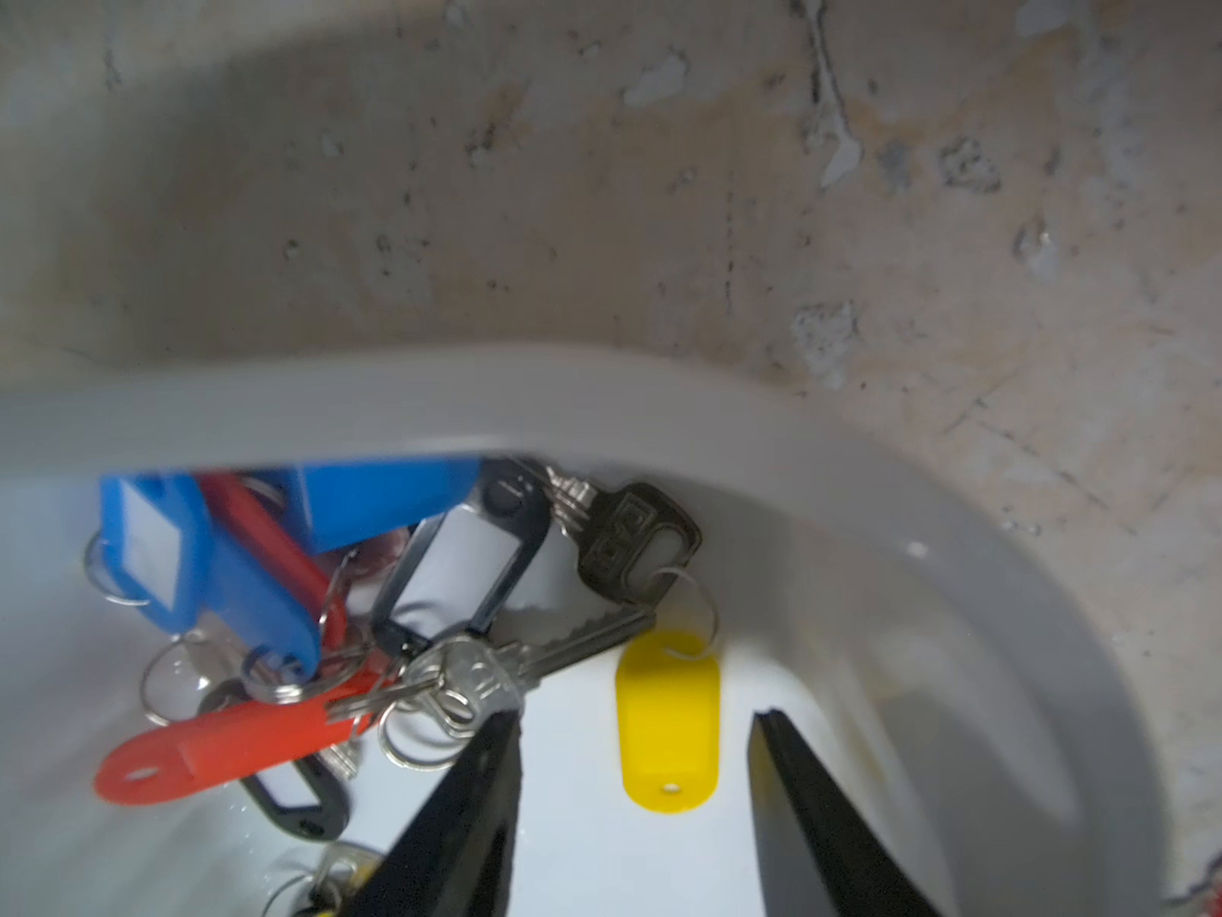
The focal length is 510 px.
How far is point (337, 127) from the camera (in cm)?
8.5
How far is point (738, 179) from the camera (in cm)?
8.4
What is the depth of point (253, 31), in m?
0.08
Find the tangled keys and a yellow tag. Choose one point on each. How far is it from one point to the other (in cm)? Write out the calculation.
Tangled keys: at (467, 674), depth ≈ 11.1 cm
Yellow tag: at (670, 746), depth ≈ 11.0 cm
Offset in the image plane ≈ 4.6 cm
Depth offset = 11.1 − 11.0 = 0.1 cm
Distance = √(offset in the image plane² + depth offset²) = √(4.6² + 0.1²) = 4.6 cm
